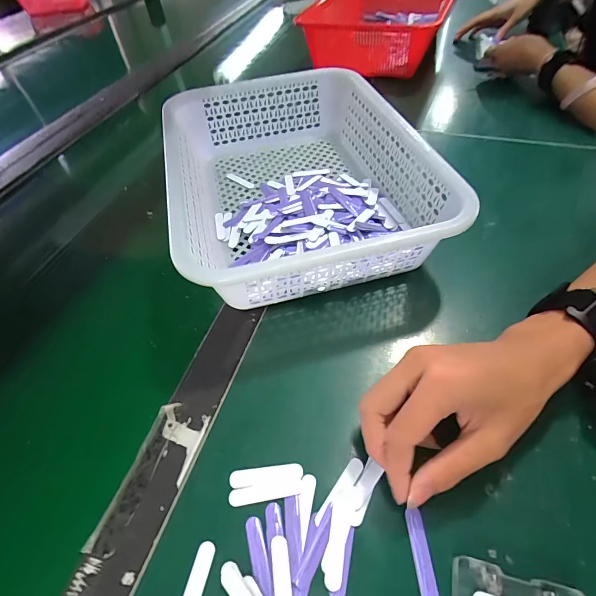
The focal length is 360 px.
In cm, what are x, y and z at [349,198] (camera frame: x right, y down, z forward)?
(6.0, -11.7, 41.9)

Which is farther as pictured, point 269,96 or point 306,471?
point 269,96

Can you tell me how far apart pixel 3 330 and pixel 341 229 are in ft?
1.810

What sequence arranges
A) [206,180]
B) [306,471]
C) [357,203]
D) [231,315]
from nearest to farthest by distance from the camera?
1. [306,471]
2. [231,315]
3. [357,203]
4. [206,180]

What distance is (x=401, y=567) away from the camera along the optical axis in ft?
0.714

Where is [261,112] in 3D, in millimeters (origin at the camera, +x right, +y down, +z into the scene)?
(-52, -266, 510)

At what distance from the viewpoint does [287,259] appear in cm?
26.9

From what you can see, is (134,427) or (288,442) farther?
(134,427)

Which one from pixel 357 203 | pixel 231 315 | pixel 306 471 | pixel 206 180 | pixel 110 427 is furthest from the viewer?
pixel 110 427

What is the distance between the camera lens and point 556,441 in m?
0.259

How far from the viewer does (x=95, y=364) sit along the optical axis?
601mm

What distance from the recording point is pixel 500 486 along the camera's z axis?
0.242 metres

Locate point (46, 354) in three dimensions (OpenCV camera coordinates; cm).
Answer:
(-41.0, 9.1, 57.9)

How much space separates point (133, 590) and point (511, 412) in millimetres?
255

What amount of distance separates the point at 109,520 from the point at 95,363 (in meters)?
0.419

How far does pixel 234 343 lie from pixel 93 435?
43.2cm

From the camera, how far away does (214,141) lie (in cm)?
51.3

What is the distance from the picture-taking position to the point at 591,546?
0.220m

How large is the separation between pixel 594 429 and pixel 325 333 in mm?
214

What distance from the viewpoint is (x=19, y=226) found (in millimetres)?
528

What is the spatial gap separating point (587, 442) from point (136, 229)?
58.9 cm

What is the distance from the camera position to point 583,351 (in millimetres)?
243

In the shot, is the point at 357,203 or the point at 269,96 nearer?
the point at 357,203
